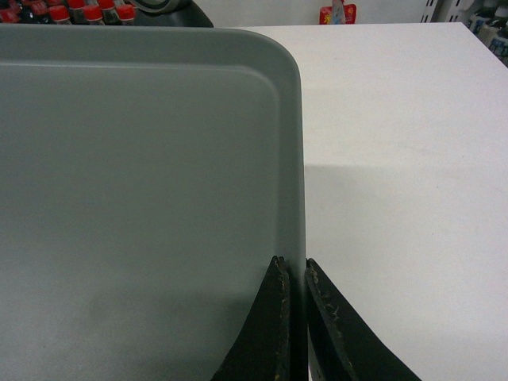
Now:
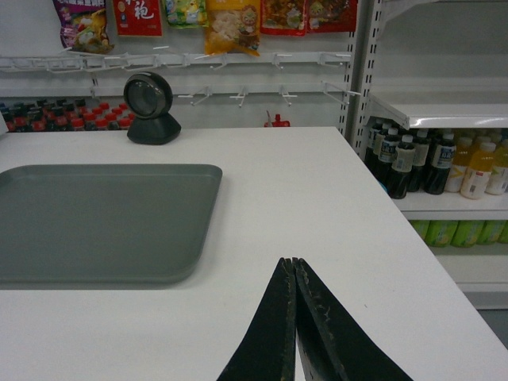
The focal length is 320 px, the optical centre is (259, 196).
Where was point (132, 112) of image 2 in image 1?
[133, 0]
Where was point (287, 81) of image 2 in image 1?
out of view
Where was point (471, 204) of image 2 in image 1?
out of view
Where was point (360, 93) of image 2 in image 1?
out of view
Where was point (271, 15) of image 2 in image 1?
out of view
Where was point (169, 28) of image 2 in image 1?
out of view
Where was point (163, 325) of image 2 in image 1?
out of view
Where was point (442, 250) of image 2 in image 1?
out of view
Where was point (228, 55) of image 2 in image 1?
out of view
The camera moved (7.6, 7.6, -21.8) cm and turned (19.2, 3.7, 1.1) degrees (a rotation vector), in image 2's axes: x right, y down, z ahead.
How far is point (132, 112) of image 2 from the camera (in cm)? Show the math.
Match in image 1: (133, 0)
Lens distortion: small
Without the rotation = (133, 0) rotated by (-19.2, -3.7, -1.1) degrees = (124, 126)
Disparity in y = 126 - 112 = 14 px
Pixels from centre = 126 - 196 = -70 px
Depth = (focal length * move down - pixels from centre * move ahead) / disparity = (320 * 7.6 - (-70) * (-21.8)) / 14 = (2432 - 1526) / 14 = 906 / 14 = 64.7 cm
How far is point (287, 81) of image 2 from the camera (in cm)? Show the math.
Match in image 1: out of view, so can't triangulate
Estimated depth: about 114.1 cm
